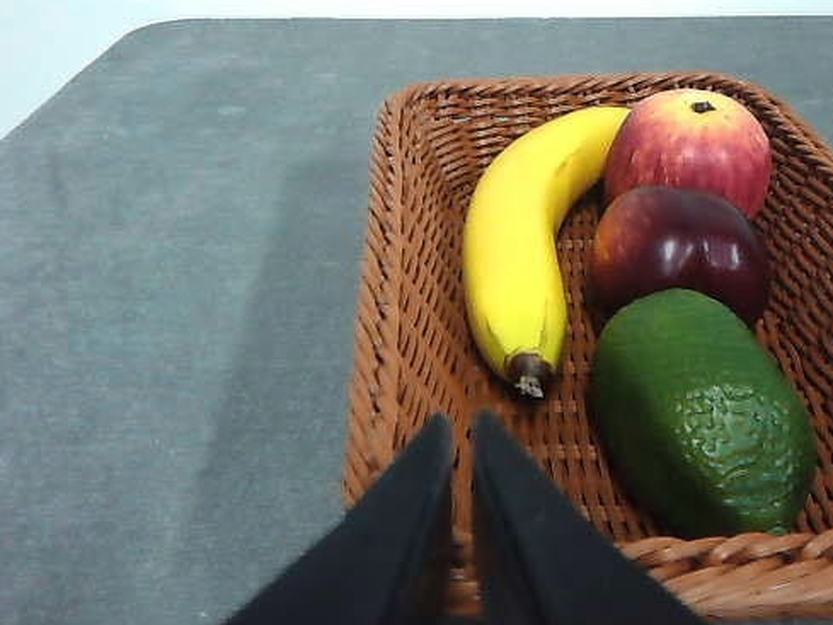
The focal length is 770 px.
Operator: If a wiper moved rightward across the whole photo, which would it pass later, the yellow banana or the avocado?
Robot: the avocado
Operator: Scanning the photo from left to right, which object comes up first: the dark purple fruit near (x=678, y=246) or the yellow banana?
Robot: the yellow banana
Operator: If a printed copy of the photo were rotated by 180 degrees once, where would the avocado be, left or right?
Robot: left
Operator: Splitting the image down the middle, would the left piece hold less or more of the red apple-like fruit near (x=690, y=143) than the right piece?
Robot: less
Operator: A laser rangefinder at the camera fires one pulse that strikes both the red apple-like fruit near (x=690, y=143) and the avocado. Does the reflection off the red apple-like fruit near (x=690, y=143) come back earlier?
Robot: no
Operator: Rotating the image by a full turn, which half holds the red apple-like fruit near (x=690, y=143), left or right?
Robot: right
